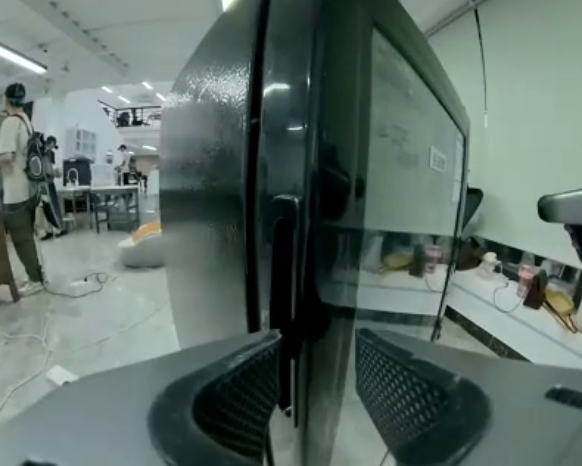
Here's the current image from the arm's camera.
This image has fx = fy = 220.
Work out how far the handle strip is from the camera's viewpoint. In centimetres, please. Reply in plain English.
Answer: The camera is 10.1 cm from the handle strip.
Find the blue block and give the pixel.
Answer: No blue block in view, so I can't say.
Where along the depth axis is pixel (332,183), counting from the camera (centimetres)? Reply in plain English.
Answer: Approximately 9.2 cm.
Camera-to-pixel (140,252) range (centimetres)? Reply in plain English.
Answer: About 209.9 cm.
